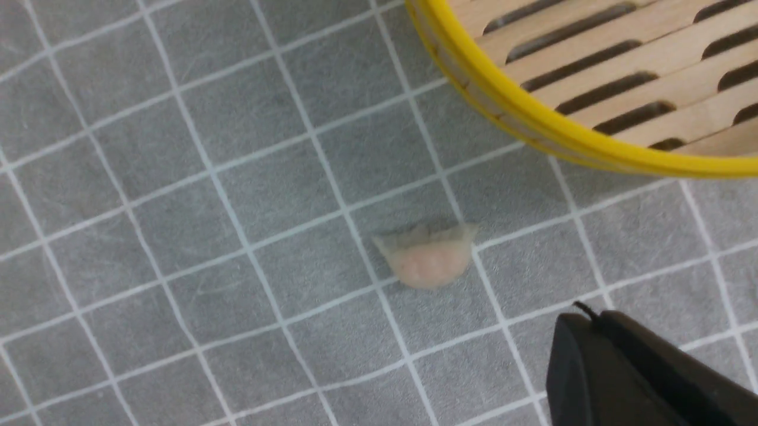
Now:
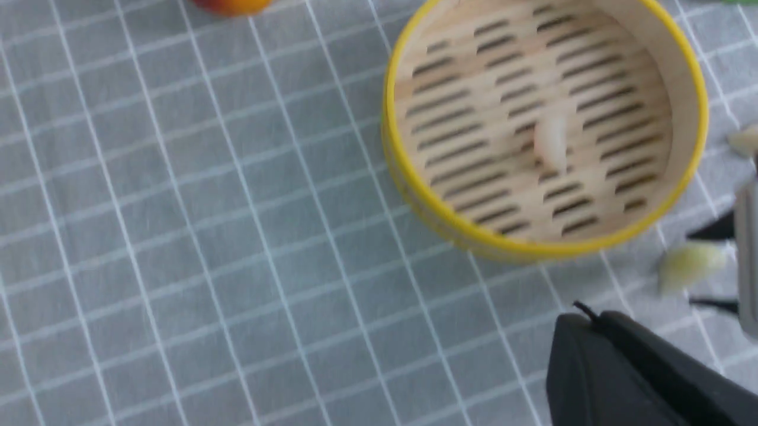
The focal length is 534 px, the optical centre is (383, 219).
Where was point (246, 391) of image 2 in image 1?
[206, 375]
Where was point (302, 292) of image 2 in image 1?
[276, 230]
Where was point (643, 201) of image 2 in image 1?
out of view
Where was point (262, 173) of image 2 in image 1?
[188, 28]
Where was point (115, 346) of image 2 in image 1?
[16, 312]
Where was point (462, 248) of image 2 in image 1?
[540, 152]
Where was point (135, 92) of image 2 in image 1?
out of view
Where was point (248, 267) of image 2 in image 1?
[187, 193]
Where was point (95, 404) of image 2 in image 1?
[6, 389]
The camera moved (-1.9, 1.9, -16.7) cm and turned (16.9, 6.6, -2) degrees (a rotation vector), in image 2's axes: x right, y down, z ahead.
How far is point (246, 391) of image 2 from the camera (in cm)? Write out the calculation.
In image 1: (206, 375)
Lens distortion: small
With the camera's turn undone = (206, 375) rotated by (-16.9, -6.6, 2) degrees = (92, 573)
Disparity in y = 573 - 391 = 182 px
Pixels from centre = 573 - 219 = 354 px
Depth = (focal length * move down - pixels from centre * move ahead) / disparity = (534 * 1.9 - 354 * (-16.7)) / 182 = (1014.6 - (-5911.8)) / 182 = 6926.4 / 182 = 38.1 cm
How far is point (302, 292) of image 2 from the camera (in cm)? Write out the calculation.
In image 1: (276, 230)
Lens distortion: small
With the camera's turn undone = (276, 230) rotated by (-16.9, -6.6, 2) degrees = (199, 391)
Disparity in x = 199 - 302 = -103 px
Pixels from centre = 199 - 383 = -184 px
Depth = (focal length * move right - pixels from centre * move ahead) / disparity = (534 * (-1.9) - (-184) * (-16.7)) / (-103) = (-1014.6 - 3072.8) / (-103) = -4087.4 / (-103) = 39.7 cm
